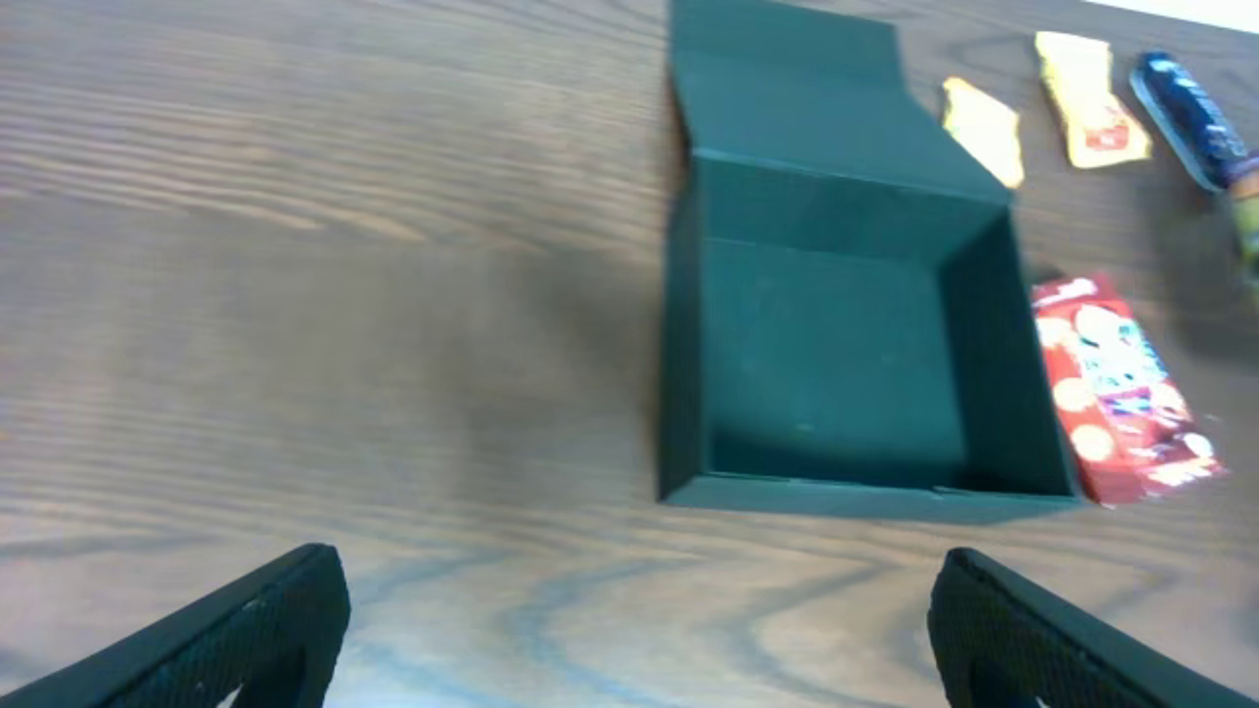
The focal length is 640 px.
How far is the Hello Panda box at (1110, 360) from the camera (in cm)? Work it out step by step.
Real span ~ 14.0 cm
Opposite edges: (1081, 278), (1159, 495)
Span in pixels = sqrt((1159 - 1081)**2 + (495 - 278)**2) = 231 px
Depth = focal length * real span / span in pixels = 640 * 14.0 / 231 = 38.8 cm
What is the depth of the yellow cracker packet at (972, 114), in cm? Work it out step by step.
Real span ~ 7.7 cm
Opposite edges: (945, 90), (1020, 157)
Span in pixels = sqrt((1020 - 945)**2 + (157 - 90)**2) = 101 px
Depth = focal length * real span / span in pixels = 640 * 7.7 / 101 = 48.8 cm
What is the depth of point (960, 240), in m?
0.415
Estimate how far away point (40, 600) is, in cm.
29.0
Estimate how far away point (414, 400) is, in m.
0.353
